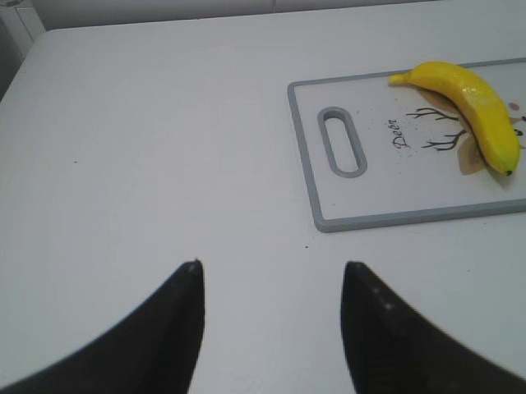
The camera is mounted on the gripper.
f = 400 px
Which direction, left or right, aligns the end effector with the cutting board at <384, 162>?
Right
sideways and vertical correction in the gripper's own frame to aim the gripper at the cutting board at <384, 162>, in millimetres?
126mm to the right, 58mm down
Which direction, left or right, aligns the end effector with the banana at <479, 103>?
Right
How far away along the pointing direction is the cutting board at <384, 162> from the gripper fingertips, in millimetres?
About 320mm
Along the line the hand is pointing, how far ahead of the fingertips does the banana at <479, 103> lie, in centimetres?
About 35.0cm
